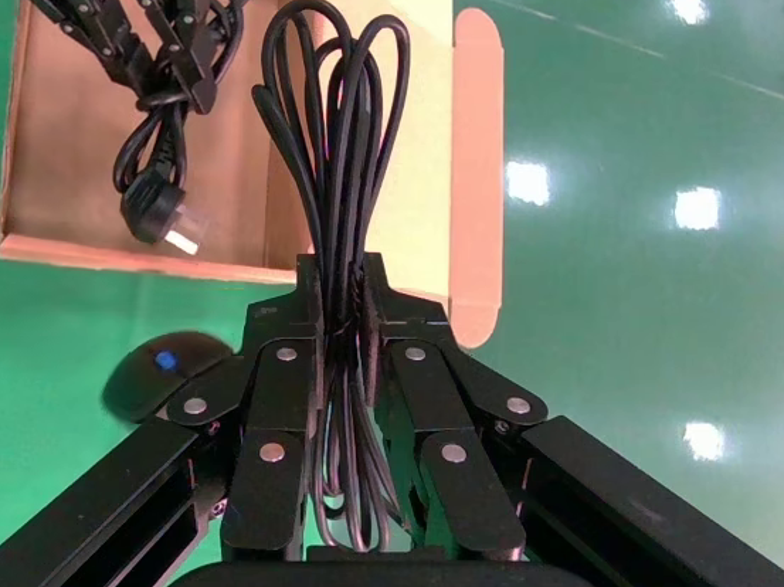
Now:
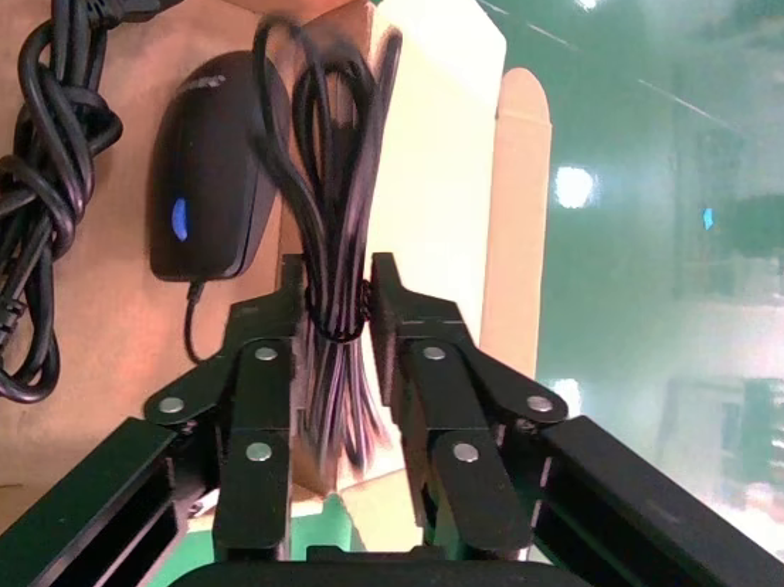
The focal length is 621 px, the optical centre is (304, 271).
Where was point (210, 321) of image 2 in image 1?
[222, 171]
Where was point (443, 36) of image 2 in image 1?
out of view
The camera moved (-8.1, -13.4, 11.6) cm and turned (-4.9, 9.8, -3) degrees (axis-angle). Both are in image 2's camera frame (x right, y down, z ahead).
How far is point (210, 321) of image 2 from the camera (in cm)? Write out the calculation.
Match in image 1: (222, 171)
Lens distortion: small
Corrected for the turn = (222, 171) rotated by (4.9, -9.8, 3) degrees = (115, 103)
Shift in y = 103 − 321 = -218 px
Pixels from centre = 103 − 271 = -168 px
Depth = (focal length × move down − pixels from centre × move ahead) / shift = (621 × (-13.4) − (-168) × 11.6) / (-218) = (-8321.4 − (-1948.8)) / (-218) = -6372.6 / (-218) = 29.2 cm
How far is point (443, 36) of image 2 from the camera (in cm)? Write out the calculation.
Match in image 1: out of view, so can't triangulate
Depth by eye ≈ 36.8 cm
